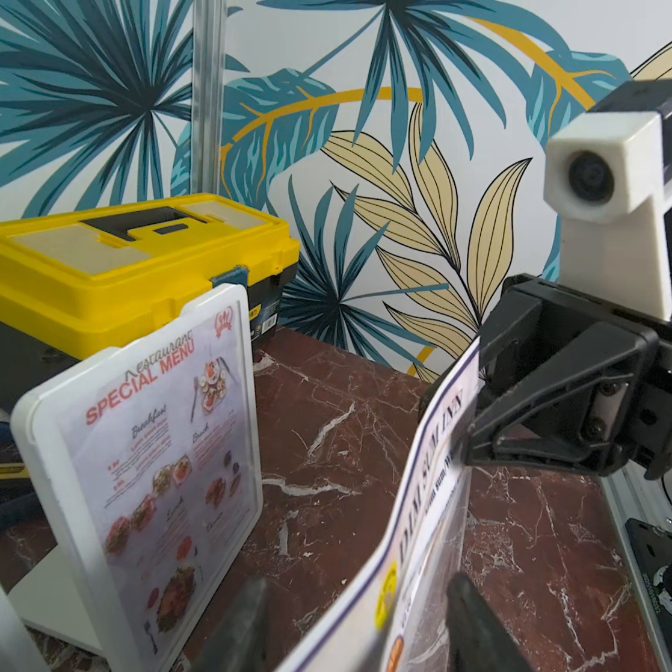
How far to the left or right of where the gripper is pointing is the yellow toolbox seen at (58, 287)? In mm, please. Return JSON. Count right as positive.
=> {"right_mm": -230}
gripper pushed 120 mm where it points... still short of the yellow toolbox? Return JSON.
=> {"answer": true}
